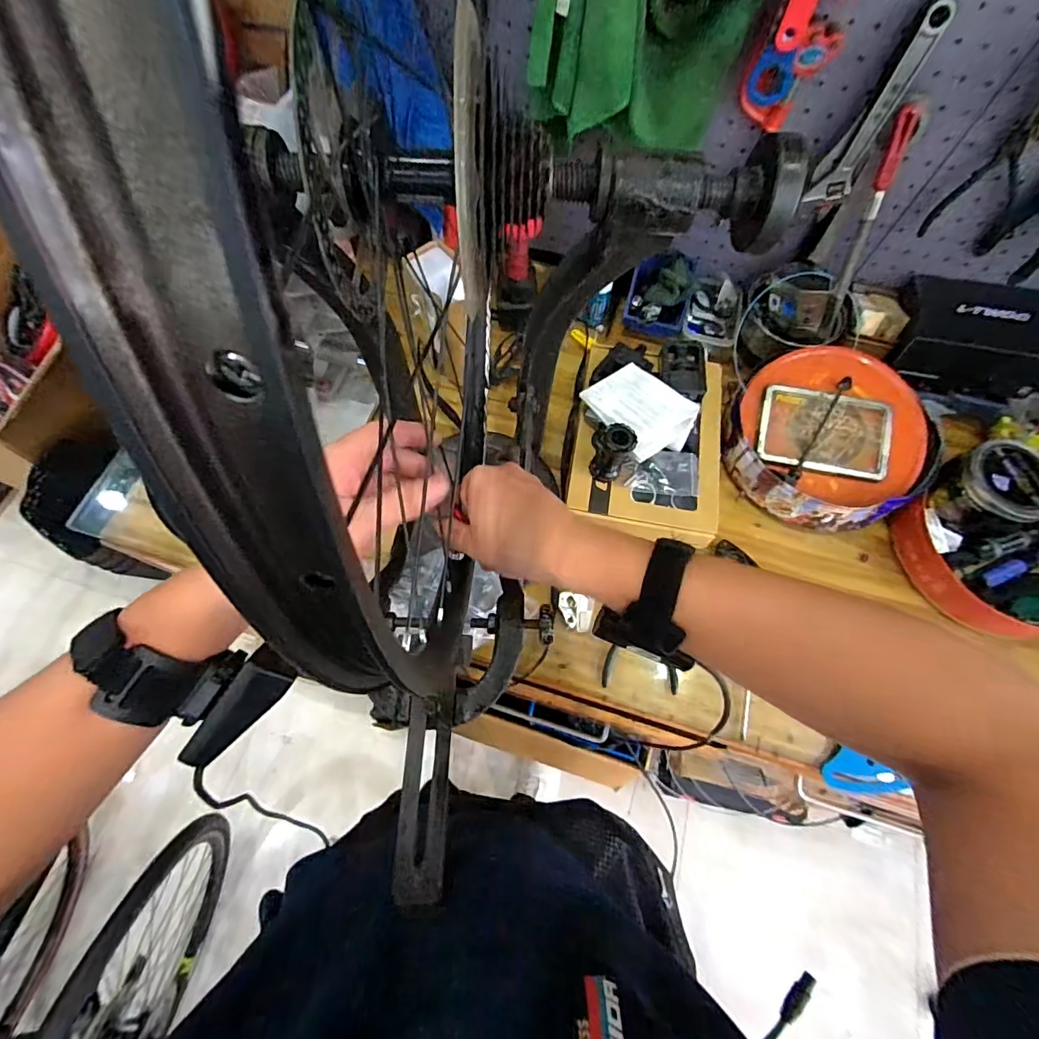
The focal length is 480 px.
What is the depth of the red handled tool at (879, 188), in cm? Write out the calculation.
Opposite edges: (916, 101), (826, 323)
True span across the view ≈ 33.8 cm
Apparent span = sqrt((916 - 826)^2 + (323 - 101)^2) = 240 px
Distance = focal length * true span / apparent span = 480 * 33.8 / 240 = 67.6 cm
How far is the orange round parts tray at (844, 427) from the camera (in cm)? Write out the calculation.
Opposite edges: (723, 437), (940, 437)
True span across the view ≈ 32.9 cm
Apparent span = 940 - 723 = 217 px
Distance = focal length * true span / apparent span = 480 * 32.9 / 217 = 72.8 cm
